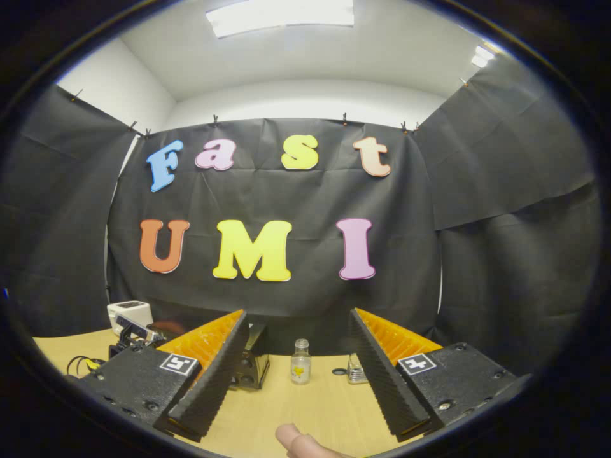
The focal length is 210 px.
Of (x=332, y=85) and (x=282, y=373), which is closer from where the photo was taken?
(x=282, y=373)

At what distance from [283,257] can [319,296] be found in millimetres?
250

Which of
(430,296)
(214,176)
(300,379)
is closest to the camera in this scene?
(300,379)

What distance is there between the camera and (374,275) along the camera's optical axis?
2.913ft

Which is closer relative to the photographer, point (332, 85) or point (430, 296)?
point (430, 296)

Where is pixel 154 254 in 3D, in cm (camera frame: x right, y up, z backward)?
(-77.3, -14.3, -84.5)

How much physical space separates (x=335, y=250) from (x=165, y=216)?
2.956 feet

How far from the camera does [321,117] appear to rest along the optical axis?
1.167m

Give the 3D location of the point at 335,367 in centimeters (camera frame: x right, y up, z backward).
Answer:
(11.6, -57.0, -58.4)

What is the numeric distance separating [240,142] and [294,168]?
38.5cm

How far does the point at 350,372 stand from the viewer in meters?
0.496

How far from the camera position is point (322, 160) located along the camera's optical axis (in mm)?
1049

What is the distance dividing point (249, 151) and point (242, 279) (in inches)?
30.46

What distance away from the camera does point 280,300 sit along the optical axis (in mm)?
848

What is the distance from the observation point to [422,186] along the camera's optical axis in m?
0.983

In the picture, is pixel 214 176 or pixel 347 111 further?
pixel 347 111

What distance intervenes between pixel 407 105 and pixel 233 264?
93.60 inches

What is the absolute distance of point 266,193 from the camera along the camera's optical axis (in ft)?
3.260

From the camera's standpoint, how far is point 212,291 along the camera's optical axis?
83.8 centimetres

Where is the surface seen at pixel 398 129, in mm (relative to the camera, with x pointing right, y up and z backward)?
(628, 752, -1117)

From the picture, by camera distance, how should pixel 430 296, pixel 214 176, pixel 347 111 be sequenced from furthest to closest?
pixel 347 111 > pixel 214 176 > pixel 430 296

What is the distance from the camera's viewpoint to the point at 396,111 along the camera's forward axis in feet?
5.301

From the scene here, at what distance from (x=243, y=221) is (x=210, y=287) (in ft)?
1.277
